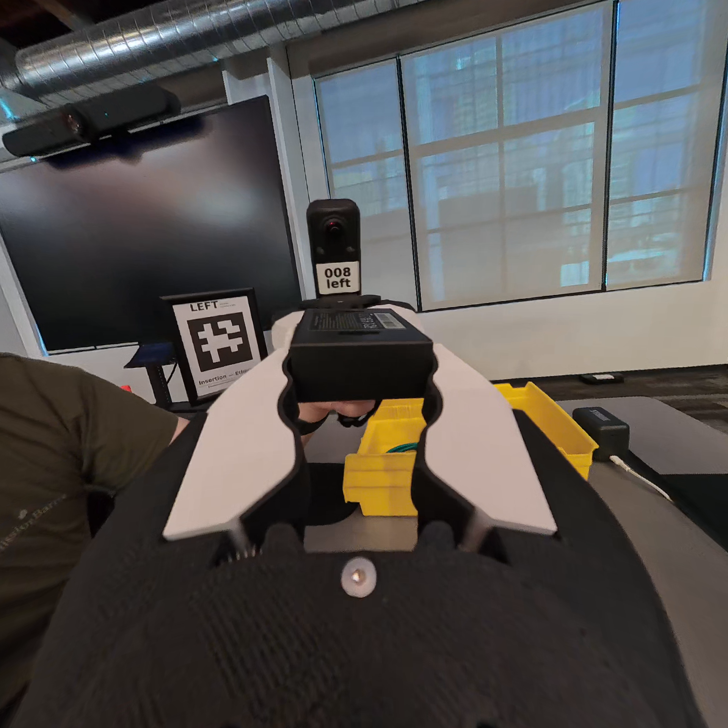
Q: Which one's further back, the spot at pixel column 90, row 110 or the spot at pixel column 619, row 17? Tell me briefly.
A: The more distant is the spot at pixel column 619, row 17.
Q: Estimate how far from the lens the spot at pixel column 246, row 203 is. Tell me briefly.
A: Somewhere near 4.6 feet.
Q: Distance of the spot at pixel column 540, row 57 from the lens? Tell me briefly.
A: I'd estimate 7.5 feet.
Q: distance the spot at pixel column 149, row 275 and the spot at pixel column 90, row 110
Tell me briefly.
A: Roughly 2.3 feet in a straight line.
